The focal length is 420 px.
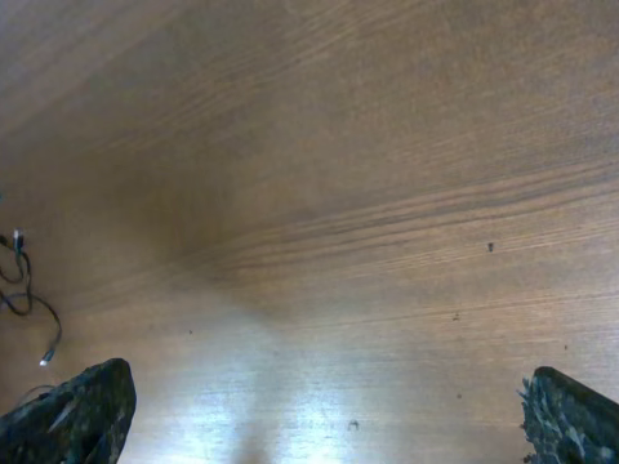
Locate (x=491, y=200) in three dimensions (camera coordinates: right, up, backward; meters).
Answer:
(0.143, 0.025, -0.318)

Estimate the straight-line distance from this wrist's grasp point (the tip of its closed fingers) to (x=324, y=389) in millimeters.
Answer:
364

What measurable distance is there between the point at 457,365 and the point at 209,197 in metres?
0.298

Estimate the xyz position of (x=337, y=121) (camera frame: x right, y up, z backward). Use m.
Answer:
(0.025, 0.097, -0.368)

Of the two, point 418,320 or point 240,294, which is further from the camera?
point 240,294

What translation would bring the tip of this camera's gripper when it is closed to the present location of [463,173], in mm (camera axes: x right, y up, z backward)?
(117, 81, -230)

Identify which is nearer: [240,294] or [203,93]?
[203,93]

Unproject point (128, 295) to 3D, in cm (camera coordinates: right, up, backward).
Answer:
(-23.4, -8.3, -55.6)

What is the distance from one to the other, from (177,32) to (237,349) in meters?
0.345

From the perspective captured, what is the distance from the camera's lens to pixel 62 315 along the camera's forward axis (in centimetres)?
63.9

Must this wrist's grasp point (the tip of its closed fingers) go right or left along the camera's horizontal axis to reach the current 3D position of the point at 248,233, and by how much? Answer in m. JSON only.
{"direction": "left", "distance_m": 0.068}

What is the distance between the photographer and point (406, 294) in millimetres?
369

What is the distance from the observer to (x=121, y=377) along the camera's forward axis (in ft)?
0.304

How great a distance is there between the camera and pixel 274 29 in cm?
37.9

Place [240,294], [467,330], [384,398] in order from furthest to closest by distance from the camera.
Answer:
[240,294]
[384,398]
[467,330]

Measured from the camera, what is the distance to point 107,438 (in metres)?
0.087

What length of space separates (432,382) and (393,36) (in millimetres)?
300

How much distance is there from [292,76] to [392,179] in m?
0.132

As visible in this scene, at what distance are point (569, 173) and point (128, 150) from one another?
0.454 metres

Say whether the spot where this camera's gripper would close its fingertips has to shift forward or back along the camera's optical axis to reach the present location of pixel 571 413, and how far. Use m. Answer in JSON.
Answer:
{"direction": "back", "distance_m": 0.020}

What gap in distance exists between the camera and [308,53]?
1.206 feet

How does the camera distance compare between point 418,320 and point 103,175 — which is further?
point 103,175

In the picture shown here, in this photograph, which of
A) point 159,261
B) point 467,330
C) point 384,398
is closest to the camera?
point 467,330

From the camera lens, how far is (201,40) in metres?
0.420

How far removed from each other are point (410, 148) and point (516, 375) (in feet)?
0.682

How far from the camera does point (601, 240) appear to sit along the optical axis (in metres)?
0.288

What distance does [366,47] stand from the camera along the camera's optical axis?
13.46 inches
